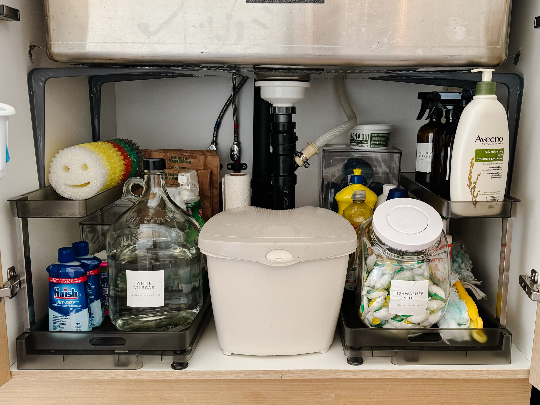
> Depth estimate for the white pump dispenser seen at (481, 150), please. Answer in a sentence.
As far as I can tell, the white pump dispenser seen at (481, 150) is 1.046 metres from the camera.
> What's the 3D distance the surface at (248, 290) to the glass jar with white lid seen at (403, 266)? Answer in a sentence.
Going straight from the surface at (248, 290) to the glass jar with white lid seen at (403, 266) covers 0.256 metres.
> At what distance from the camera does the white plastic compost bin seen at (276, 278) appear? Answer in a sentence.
The estimated depth of the white plastic compost bin seen at (276, 278) from the camera is 1.036 metres.
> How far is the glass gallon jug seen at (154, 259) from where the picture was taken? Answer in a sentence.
The glass gallon jug seen at (154, 259) sits 1.090 metres from the camera.
